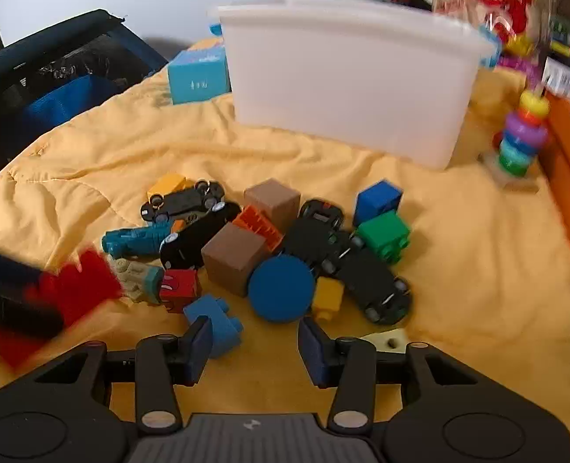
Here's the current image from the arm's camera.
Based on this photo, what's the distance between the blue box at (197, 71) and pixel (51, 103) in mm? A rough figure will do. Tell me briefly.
Close to 442 mm.
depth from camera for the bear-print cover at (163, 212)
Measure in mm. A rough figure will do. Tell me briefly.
I can't find the bear-print cover in this picture.
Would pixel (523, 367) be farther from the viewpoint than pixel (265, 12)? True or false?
False
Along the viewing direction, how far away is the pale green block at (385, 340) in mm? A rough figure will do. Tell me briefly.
Somewhere near 150 mm.
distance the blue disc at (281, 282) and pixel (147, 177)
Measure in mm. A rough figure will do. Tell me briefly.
172 mm or so.
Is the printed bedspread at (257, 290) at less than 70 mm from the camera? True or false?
I don't see any printed bedspread in this image.
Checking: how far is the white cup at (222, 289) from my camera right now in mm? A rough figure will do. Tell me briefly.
I can't find the white cup in this picture.
